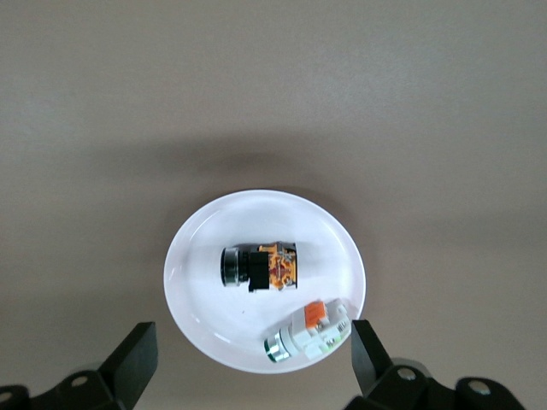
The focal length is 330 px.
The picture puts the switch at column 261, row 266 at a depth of 28.2 centimeters.
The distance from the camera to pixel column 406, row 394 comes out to 9.4 centimeters.
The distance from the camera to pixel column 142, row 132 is 29.0 centimeters.
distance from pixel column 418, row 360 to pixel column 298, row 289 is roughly 14.6 centimeters
